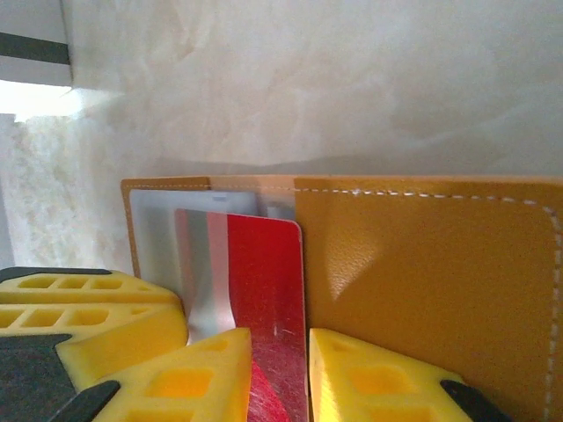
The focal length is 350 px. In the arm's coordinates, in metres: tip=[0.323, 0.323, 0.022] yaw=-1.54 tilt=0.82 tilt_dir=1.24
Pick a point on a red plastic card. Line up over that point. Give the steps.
Red plastic card: pixel (264, 281)
Spot straight below the gripper: (289, 342)
Error right in the image ≈ -0.010 m
Error up in the image ≈ 0.014 m
Image right, in the arm's axes = (cos(yaw), sin(yaw)) = (cos(-1.54), sin(-1.54)) = (0.031, -1.000)
Image up, in the arm's axes = (-sin(yaw), cos(yaw)) = (1.000, 0.031)
Move = error right · image right + error up · image up = -0.010 · (0.031, -1.000) + 0.014 · (1.000, 0.031) = (0.014, 0.010) m
Goal = tip + move = (0.323, 0.323) + (0.014, 0.010) = (0.337, 0.333) m
Distance to move = √(0.014² + 0.010²) = 0.017 m
Already lined up (within 0.02 m)? 0.017 < 0.02, so yes
